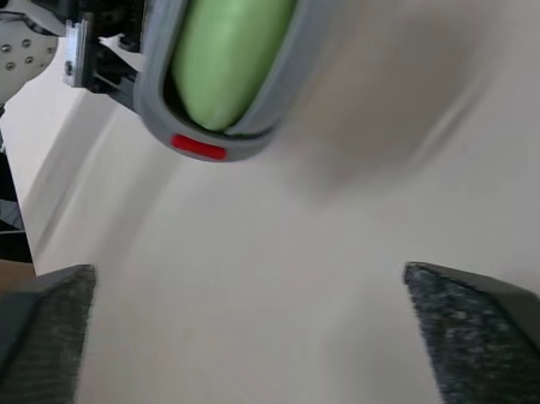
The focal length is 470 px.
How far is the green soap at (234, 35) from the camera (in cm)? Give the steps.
Real span ≈ 2.5 cm
Opposite edges: (185, 19), (277, 50)
Span in pixels = √((277 − 185)² + (50 − 19)²) = 97 px
Distance = focal length × real span / span in pixels = 470 × 2.5 / 97 = 12.1 cm
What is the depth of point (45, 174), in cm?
44.3
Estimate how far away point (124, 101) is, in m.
0.201
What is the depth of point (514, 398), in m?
0.067
